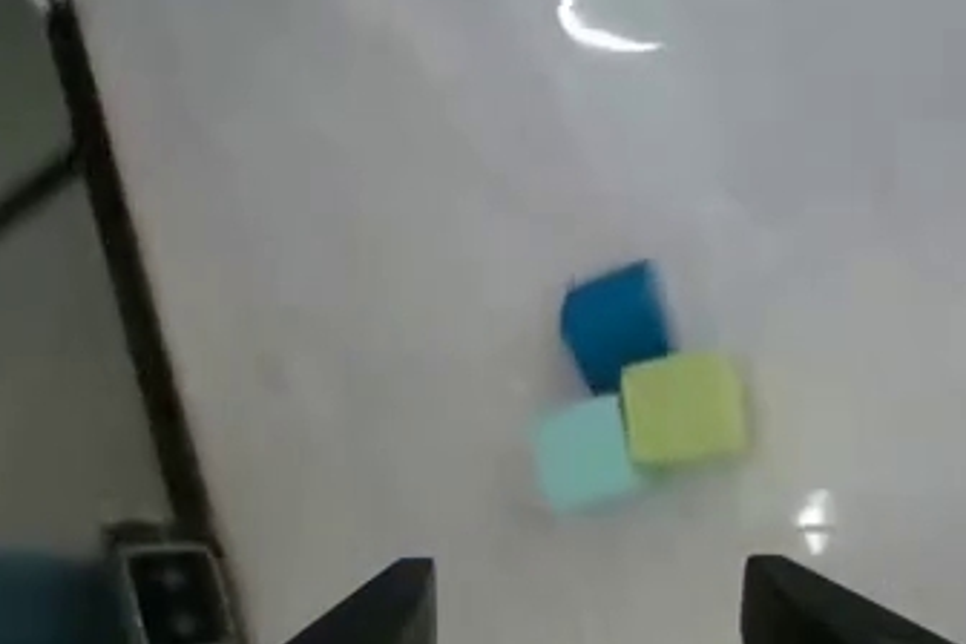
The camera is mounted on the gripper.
Test: the yellow-green cube at (679, 392) width greater than 0.01 meters? Return a boolean.
=> true
what is distance between the yellow-green cube at (679, 392) and the blue cube at (616, 326)
=> 0.039 meters
